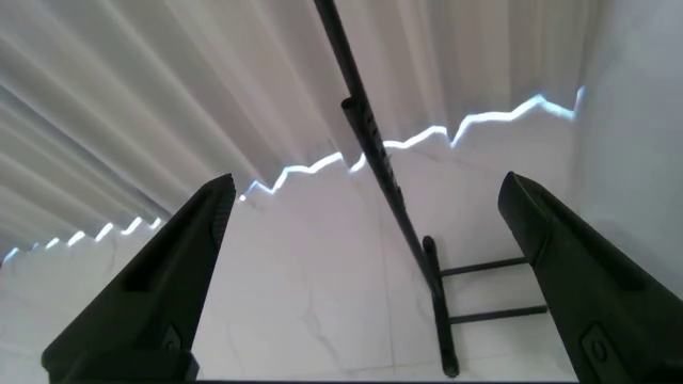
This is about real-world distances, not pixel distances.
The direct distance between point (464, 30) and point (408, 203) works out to 0.584 m.
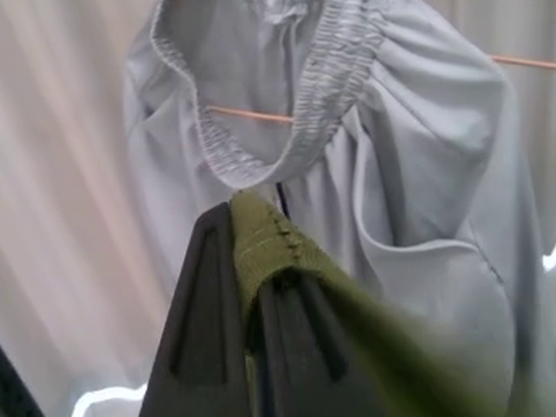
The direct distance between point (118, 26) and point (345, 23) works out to 0.741 m.
